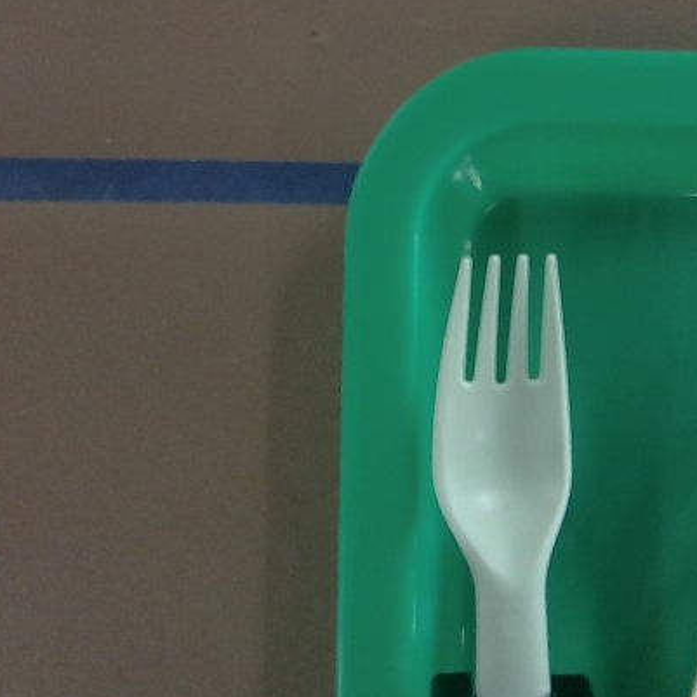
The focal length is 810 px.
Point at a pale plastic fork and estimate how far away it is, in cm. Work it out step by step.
Position in the image: (504, 444)
Endpoints: (433, 477), (570, 477)
Size in pixels = 570 - 433 = 137 px
Actual size ≈ 2.5 cm
Depth = focal length * actual size / size in pixels = 810 * 2.5 / 137 = 14.8 cm
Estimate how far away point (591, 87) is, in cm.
15.4
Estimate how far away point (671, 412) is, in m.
0.185
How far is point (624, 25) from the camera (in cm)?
18.8
